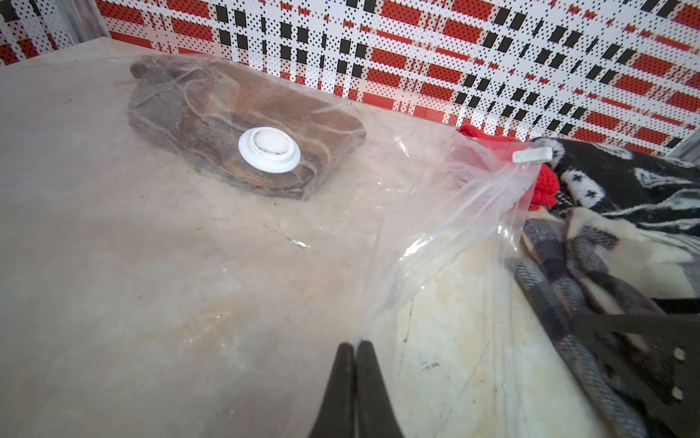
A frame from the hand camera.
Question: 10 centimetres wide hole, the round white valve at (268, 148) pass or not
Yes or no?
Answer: yes

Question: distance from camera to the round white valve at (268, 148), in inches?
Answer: 10.2 inches

